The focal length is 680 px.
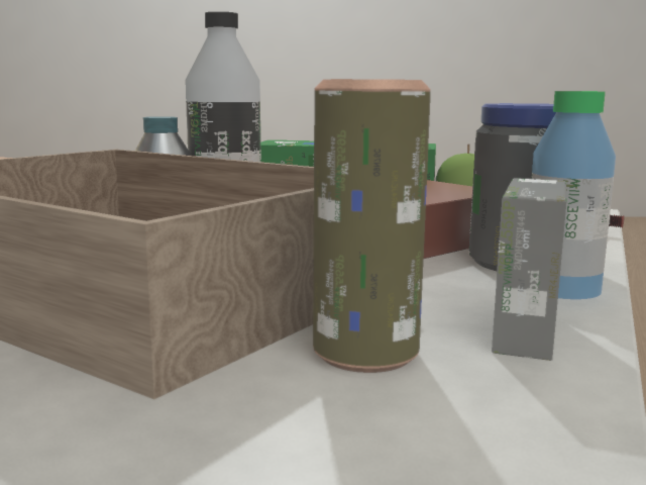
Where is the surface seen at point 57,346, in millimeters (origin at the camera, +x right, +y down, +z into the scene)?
(-127, 50, 326)

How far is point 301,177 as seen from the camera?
47.4 cm

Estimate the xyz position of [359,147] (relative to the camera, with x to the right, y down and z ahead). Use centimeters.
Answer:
(1.6, -4.1, 29.3)

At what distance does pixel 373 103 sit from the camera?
0.29 m

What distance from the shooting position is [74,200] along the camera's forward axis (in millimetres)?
556

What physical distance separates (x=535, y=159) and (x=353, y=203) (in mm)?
189

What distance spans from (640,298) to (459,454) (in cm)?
269.8

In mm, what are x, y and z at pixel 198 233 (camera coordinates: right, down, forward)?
(-55, -4, 299)

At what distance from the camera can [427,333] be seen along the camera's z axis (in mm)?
371

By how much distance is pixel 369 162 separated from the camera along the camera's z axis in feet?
0.96

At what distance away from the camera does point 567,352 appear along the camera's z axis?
0.35 meters

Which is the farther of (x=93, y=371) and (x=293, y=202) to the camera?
(x=293, y=202)

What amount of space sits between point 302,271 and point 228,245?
63 mm

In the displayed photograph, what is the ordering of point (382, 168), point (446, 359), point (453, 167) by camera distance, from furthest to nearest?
1. point (453, 167)
2. point (446, 359)
3. point (382, 168)

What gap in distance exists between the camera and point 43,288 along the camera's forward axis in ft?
1.06

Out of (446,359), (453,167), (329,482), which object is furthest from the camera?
(453,167)

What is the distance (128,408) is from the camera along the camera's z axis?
0.28m

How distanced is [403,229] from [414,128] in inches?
1.76

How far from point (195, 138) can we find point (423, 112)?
35.9 cm

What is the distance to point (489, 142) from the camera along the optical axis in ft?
1.58

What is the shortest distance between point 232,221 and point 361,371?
92mm

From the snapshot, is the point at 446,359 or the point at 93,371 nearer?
the point at 93,371

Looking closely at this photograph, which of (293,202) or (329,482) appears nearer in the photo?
(329,482)
